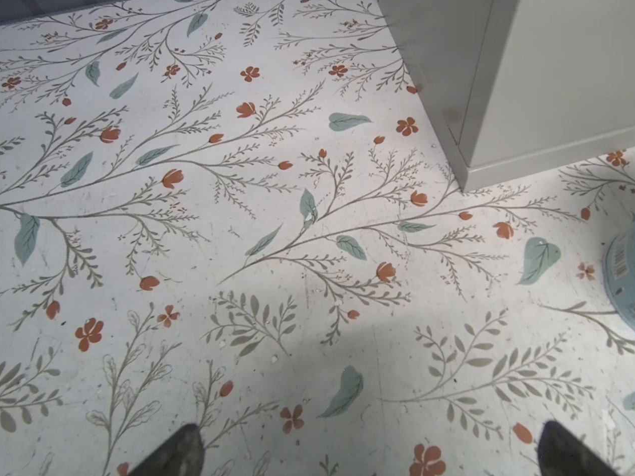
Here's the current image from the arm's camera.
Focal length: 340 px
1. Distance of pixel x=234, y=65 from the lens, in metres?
0.309 metres
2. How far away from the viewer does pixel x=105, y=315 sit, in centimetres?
22.0 centimetres
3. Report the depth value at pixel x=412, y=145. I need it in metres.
0.236 metres
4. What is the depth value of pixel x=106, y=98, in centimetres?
31.5 centimetres
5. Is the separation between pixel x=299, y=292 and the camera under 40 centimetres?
yes
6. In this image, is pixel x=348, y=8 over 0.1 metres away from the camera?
yes
